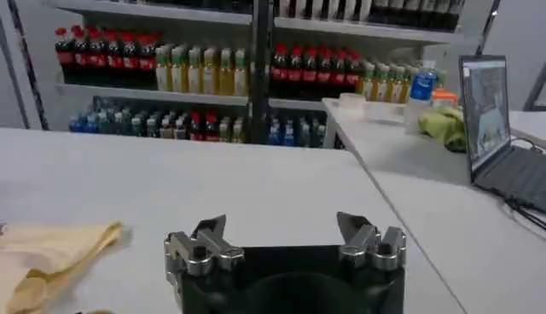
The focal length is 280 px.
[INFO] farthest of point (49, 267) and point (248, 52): point (248, 52)
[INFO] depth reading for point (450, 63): 1.43 m
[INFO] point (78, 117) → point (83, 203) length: 1.25 m
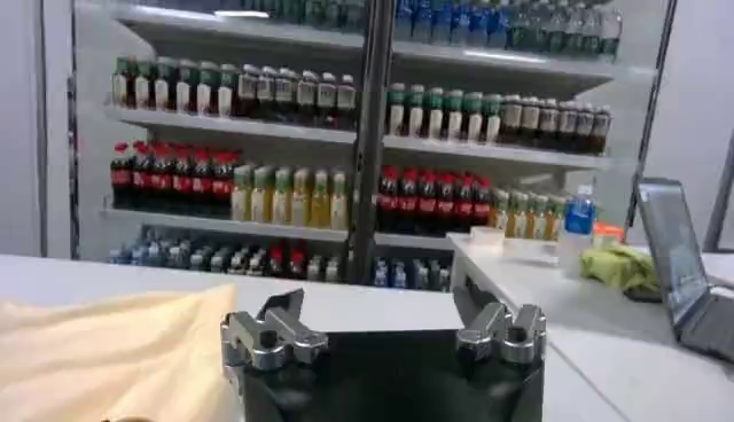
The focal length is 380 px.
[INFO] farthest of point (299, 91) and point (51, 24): point (51, 24)
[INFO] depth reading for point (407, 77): 1.58 m
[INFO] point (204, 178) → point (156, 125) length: 0.48 m
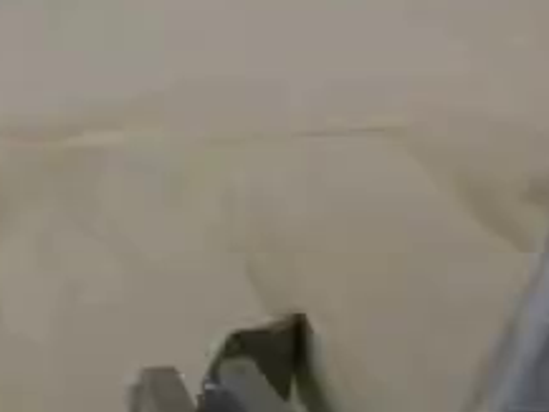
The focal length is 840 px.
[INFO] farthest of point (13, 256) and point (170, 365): point (13, 256)
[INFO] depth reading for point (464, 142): 0.30 m
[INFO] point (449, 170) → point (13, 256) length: 0.14 m
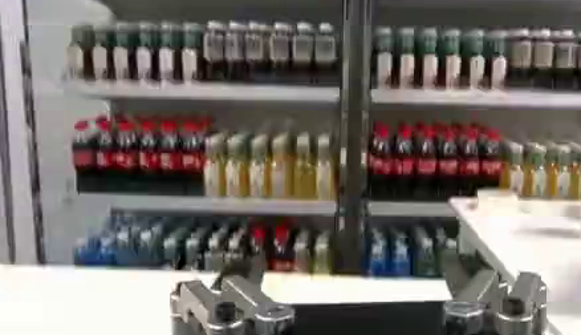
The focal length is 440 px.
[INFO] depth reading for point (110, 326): 0.54 m
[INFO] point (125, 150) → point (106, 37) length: 0.37 m
